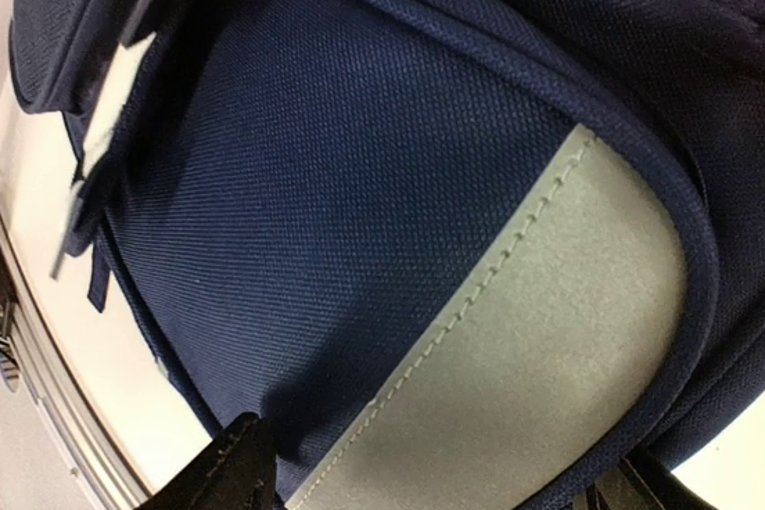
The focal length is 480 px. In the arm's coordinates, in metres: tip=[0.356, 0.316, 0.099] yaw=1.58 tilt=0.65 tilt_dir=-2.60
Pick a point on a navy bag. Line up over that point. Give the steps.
Navy bag: at (478, 180)
Spot straight below the gripper: (437, 435)
Gap right in the image ~ 0.012 m
Gap up in the image ~ 0.053 m
Image right, in the arm's axes = (cos(yaw), sin(yaw)) = (cos(1.58), sin(1.58)) = (-0.009, 1.000)
Image up, in the arm's axes = (-sin(yaw), cos(yaw)) = (-1.000, -0.009)
Move = gap right * image right + gap up * image up = 0.012 * (-0.009, 1.000) + 0.053 * (-1.000, -0.009) = (-0.053, 0.012) m
Goal = tip + move = (0.356, 0.316) + (-0.053, 0.012) = (0.303, 0.328) m
Distance to move = sqrt((-0.053)**2 + 0.012**2) = 0.054 m
Lined up before moving (within 0.02 m)? 0.054 >= 0.02, so no
